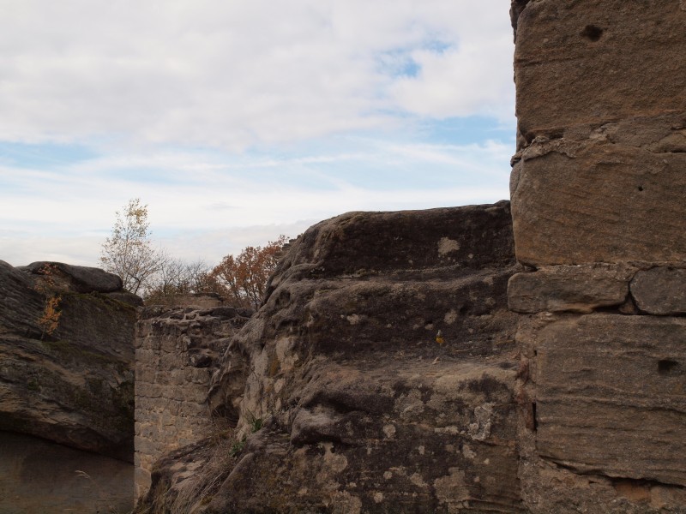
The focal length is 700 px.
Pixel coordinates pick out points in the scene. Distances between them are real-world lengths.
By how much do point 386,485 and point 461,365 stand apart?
0.57m

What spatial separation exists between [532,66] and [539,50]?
6 centimetres

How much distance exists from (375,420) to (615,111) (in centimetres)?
146

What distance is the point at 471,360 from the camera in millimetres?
2943

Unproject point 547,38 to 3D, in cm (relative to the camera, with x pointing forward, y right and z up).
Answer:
(250, 73, 78)

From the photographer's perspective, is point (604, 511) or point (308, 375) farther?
point (308, 375)

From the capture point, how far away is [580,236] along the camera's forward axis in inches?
94.6

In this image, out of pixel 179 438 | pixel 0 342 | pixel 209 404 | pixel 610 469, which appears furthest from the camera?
pixel 0 342

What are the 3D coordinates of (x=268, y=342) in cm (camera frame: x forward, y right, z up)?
(385, -41, -47)

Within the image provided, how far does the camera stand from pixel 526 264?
2498mm

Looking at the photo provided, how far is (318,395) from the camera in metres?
3.00

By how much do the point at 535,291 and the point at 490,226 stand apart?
0.98m

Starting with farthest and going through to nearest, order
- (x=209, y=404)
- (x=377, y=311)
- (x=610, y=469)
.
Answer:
(x=209, y=404), (x=377, y=311), (x=610, y=469)

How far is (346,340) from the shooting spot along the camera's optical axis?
10.6ft

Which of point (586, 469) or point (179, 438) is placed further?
point (179, 438)

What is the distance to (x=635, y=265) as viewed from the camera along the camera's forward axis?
7.61 feet

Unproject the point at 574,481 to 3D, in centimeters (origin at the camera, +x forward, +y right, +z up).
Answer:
(238, 78, -76)

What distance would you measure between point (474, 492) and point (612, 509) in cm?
50

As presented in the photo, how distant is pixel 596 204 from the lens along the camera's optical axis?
2.38m

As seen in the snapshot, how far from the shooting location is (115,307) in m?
12.8

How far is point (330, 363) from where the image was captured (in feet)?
10.5

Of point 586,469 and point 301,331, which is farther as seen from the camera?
point 301,331

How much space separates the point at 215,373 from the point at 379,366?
215 centimetres
